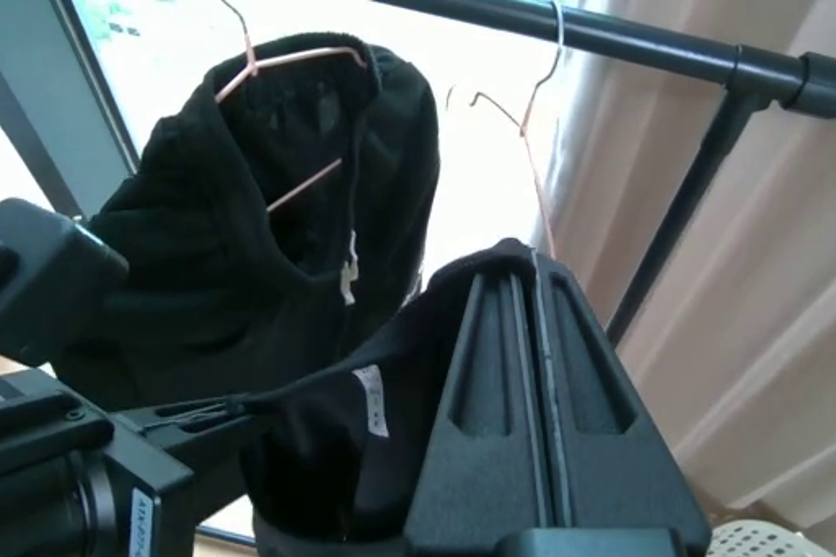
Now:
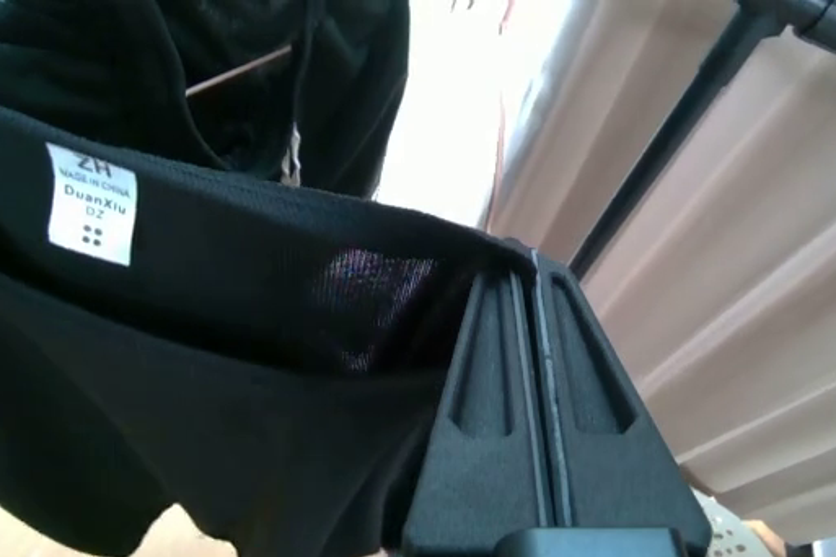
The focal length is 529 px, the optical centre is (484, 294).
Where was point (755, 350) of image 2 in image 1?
[812, 378]
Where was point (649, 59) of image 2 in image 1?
[659, 123]
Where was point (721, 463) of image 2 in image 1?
[799, 496]
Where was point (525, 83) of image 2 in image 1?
[548, 160]
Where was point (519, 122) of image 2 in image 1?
[547, 195]
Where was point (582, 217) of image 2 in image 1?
[618, 270]
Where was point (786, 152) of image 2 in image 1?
[805, 187]
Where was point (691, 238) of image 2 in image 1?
[727, 277]
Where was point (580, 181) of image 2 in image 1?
[612, 238]
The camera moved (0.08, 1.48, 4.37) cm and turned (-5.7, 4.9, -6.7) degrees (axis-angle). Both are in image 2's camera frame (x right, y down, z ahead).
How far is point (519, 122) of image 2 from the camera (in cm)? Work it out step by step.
Same point in image 1: (547, 195)
Lens distortion: small
Corrected for the turn = (547, 195) rotated by (5.7, -4.9, 6.7) degrees = (517, 146)
Shift in y = 146 − 122 = 24 px
Pixels from centre = 146 − 294 = -148 px
Depth = (focal length × move down − pixels from centre × move ahead) / shift = (529 × 1.48 − (-148) × 4.37) / 24 = (782.92 − (-646.76)) / 24 = 1429.68 / 24 = 59.6 cm
